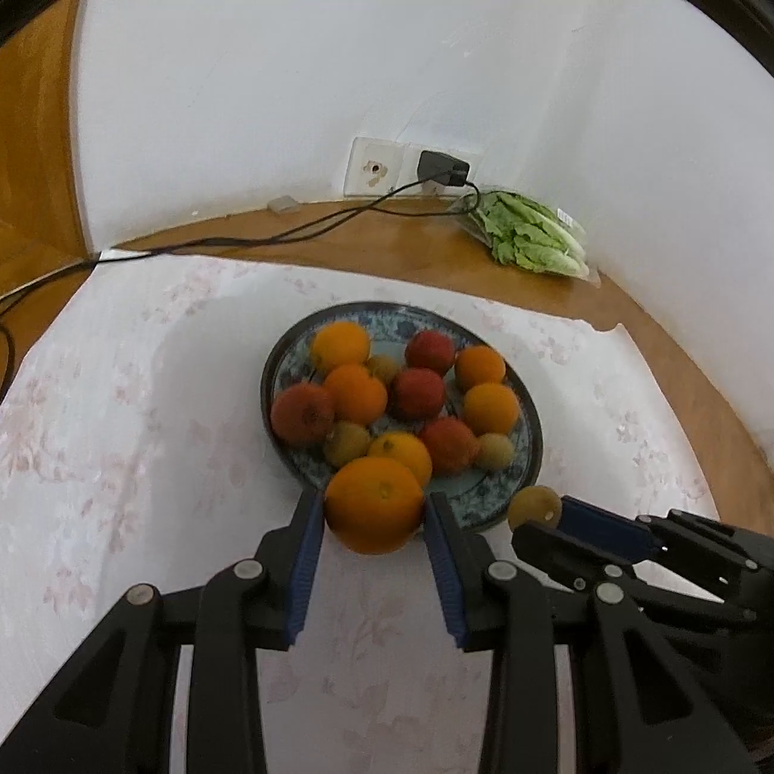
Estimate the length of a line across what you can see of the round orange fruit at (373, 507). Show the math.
Physical size ≈ 3.2 cm
Opposite edges: (373, 457), (373, 553)
Size in pixels = 553 - 457 = 96 px
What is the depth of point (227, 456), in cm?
18.1
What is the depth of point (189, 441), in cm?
18.1
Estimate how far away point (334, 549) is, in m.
0.166
